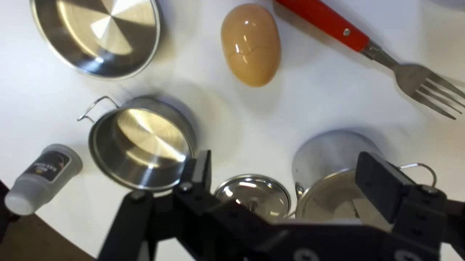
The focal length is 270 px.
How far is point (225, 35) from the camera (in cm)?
20.3
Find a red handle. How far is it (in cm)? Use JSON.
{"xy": [335, 24], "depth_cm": 20.6}
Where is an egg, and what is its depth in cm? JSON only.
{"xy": [251, 42], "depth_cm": 19.5}
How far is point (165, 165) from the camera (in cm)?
30.3
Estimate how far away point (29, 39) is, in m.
0.249
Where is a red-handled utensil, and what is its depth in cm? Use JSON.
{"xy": [422, 84], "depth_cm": 23.2}
